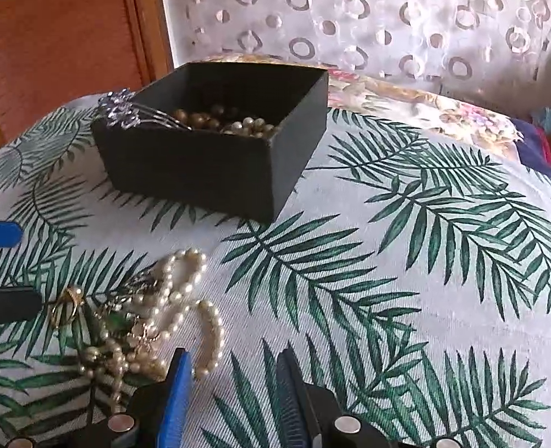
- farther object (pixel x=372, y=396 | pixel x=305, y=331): pixel x=305, y=331
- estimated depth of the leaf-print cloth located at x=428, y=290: 0.162 m
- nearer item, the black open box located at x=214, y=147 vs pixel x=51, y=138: the black open box located at x=214, y=147
